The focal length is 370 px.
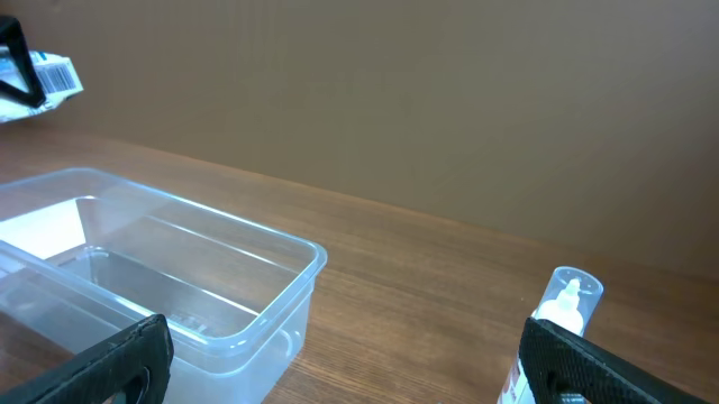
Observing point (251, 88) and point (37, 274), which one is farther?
point (251, 88)

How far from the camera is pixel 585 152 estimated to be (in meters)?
0.520

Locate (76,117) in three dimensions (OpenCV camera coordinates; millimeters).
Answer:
(-627, -187, 810)

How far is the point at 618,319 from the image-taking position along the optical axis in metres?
0.426

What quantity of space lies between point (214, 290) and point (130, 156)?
1.570ft

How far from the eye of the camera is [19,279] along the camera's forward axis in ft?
0.939

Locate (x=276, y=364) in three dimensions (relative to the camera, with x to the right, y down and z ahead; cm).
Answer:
(-6.2, 12.8, 28.4)

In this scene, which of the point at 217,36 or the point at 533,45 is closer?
the point at 533,45

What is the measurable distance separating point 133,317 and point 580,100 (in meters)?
0.564

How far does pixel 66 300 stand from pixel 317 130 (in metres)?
0.444

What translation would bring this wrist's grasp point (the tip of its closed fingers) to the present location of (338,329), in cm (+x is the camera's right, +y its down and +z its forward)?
(-1.7, 9.2, 26.3)

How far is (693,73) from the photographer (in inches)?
17.72

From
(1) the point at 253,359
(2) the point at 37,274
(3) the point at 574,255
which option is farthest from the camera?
(3) the point at 574,255

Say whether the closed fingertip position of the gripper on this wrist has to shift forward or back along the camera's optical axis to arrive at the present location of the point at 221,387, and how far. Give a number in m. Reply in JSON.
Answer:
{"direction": "forward", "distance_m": 0.133}

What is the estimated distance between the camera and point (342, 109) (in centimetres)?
61.0

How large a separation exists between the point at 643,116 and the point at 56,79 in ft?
2.281

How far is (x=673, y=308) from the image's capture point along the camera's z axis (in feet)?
1.509

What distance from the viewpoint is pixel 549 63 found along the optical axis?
493 mm

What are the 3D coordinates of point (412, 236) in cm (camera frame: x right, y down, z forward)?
(8.6, 5.4, 55.1)

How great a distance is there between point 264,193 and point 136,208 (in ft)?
0.847

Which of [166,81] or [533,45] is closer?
[533,45]

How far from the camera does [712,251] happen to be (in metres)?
0.518

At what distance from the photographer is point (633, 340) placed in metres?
0.396

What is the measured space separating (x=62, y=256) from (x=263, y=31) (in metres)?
0.434

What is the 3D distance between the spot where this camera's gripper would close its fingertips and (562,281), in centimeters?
20.9

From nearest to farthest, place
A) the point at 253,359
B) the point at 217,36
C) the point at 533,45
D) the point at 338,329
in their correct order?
the point at 253,359
the point at 338,329
the point at 533,45
the point at 217,36

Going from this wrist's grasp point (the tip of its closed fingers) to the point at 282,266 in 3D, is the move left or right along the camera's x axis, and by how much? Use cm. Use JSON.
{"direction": "left", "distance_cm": 6.5}
